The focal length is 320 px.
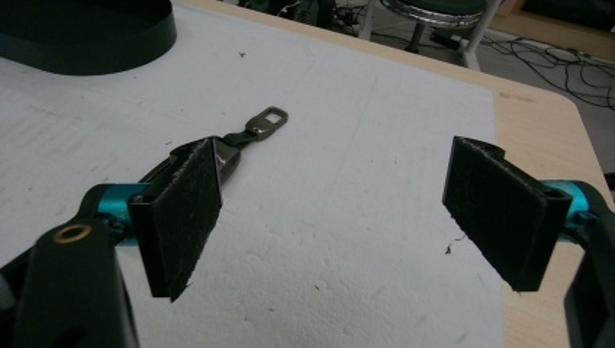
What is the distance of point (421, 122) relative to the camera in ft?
0.975

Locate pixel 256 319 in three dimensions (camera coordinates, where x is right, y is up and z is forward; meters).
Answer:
(-0.027, -0.077, 0.167)

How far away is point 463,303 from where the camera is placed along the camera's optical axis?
0.602 ft

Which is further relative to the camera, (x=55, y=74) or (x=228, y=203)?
(x=55, y=74)

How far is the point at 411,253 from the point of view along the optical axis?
20.3cm

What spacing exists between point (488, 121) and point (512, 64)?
184.0cm

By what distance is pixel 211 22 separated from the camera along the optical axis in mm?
389

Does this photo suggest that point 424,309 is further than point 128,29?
No

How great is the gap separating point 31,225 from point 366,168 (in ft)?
0.737

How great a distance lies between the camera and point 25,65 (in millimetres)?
295

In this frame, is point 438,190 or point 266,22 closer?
point 438,190

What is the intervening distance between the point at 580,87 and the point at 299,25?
1938 mm

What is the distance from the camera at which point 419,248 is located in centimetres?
20.6

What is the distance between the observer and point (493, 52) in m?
1.831

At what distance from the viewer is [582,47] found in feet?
6.435

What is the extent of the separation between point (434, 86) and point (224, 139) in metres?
0.239

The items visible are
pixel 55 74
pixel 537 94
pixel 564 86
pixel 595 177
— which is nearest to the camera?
pixel 595 177

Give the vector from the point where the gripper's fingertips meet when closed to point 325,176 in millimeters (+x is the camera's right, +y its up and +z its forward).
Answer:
(6, 7, 127)

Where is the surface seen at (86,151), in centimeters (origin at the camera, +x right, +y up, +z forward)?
(-16.3, 1.7, 23.1)

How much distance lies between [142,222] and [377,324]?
0.476ft

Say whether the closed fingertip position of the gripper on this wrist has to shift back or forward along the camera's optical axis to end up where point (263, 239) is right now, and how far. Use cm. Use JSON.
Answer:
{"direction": "forward", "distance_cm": 8.7}

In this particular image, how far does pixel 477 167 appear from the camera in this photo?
3.65 inches

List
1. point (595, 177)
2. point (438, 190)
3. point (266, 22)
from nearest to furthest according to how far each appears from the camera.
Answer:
point (438, 190) < point (595, 177) < point (266, 22)

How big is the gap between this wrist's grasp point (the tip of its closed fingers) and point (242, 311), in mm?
97

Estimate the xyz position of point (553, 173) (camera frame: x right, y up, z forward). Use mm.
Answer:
(209, 1, 264)

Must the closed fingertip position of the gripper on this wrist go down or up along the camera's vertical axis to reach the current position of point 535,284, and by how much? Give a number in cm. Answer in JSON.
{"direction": "down", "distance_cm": 1.9}

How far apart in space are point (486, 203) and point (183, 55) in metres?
0.332
